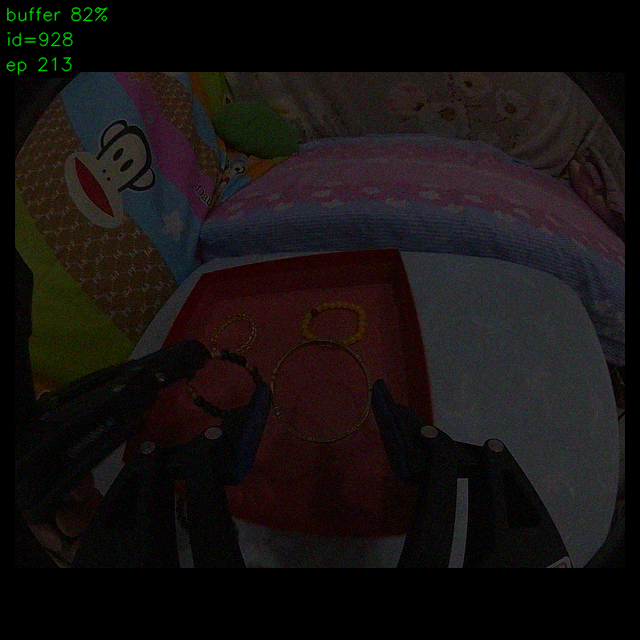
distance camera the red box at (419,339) 15.4cm.
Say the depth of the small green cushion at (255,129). 56.3cm.
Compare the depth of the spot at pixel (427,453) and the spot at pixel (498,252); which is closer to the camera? The spot at pixel (427,453).
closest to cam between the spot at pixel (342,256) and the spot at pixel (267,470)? The spot at pixel (267,470).
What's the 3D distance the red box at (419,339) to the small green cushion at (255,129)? 84.3cm.
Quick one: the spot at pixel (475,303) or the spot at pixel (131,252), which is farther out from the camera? The spot at pixel (131,252).
